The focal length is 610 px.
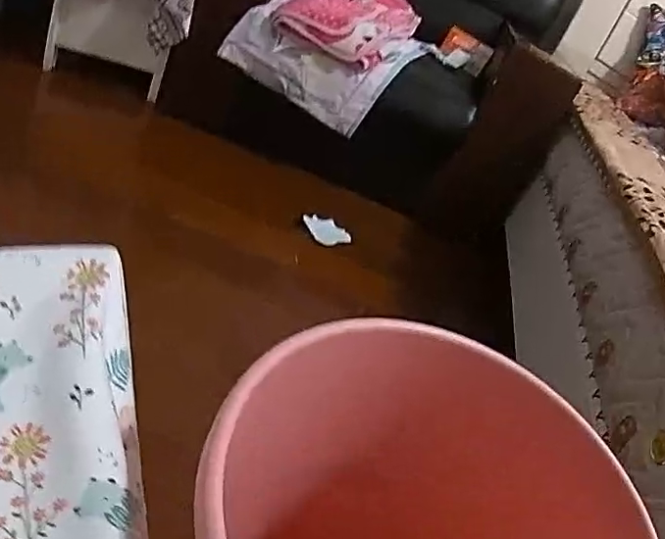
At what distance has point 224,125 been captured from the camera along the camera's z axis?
4.919 feet

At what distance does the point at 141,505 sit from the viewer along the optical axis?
200 mm

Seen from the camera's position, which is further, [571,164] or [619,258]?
[571,164]

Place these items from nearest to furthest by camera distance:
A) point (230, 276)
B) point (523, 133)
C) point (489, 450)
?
point (489, 450), point (230, 276), point (523, 133)

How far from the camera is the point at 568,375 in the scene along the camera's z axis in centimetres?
84.4

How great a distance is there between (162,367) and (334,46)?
2.612 feet

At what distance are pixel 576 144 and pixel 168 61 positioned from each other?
0.978m

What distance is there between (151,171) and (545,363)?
35.78 inches

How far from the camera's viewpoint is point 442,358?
0.969ft

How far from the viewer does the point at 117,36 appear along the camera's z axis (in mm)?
1490

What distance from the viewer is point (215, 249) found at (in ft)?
3.820

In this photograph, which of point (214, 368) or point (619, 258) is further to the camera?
point (214, 368)

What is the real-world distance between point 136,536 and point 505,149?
4.381 ft

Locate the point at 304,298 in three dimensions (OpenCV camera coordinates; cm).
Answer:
(-5.2, 5.4, 114.0)

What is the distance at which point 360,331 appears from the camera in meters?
0.268

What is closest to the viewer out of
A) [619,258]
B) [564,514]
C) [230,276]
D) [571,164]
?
[564,514]

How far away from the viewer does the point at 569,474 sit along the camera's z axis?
0.288m

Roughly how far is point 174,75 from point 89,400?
4.570 ft

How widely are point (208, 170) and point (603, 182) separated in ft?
2.787

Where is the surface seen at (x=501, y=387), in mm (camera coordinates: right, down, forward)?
(88, 58, 299)

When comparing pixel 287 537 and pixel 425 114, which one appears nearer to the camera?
pixel 287 537

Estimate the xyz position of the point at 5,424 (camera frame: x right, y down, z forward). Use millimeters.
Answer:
(-127, 54, 204)

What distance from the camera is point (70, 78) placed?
1559mm
